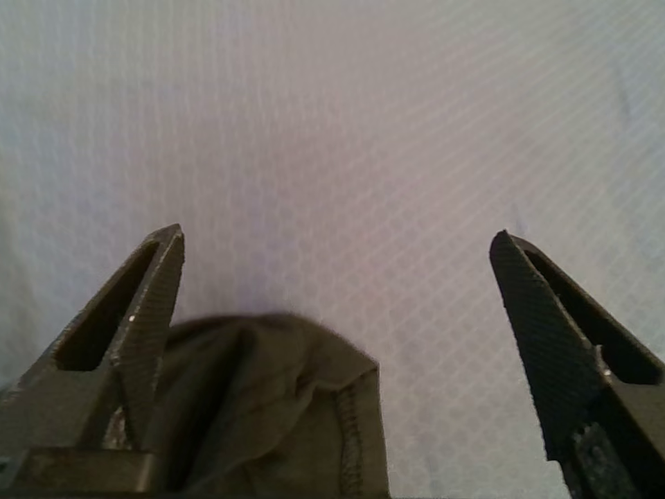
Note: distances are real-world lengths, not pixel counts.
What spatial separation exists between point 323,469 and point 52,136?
165mm

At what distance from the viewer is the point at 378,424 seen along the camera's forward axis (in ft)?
0.56

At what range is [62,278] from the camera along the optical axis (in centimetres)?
15.2

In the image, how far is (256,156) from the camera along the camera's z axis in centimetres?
19.4

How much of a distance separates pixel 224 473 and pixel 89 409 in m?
0.10

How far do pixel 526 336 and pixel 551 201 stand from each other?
169mm

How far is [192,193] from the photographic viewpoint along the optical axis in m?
0.18

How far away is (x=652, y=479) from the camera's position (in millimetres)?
64

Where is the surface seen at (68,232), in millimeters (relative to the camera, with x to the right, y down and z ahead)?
(-99, -6, 158)

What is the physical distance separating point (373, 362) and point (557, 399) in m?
0.10

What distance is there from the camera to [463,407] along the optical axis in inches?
7.27

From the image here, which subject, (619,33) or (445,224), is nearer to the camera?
(445,224)

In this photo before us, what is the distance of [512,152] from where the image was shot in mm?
247

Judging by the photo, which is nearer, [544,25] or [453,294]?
[453,294]

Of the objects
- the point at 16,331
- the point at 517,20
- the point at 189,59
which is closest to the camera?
the point at 16,331

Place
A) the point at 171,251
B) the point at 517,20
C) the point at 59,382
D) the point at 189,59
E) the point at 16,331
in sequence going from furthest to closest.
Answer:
1. the point at 517,20
2. the point at 189,59
3. the point at 16,331
4. the point at 171,251
5. the point at 59,382

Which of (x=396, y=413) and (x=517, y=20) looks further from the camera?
(x=517, y=20)

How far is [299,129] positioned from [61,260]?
11.5 centimetres

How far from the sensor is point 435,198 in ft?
0.72

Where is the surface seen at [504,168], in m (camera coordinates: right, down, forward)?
(0.090, -0.042, 0.241)

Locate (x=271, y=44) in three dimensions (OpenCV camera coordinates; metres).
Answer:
(-0.031, -0.101, 0.217)

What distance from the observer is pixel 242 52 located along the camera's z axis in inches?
8.27

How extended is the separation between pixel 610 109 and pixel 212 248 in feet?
0.86
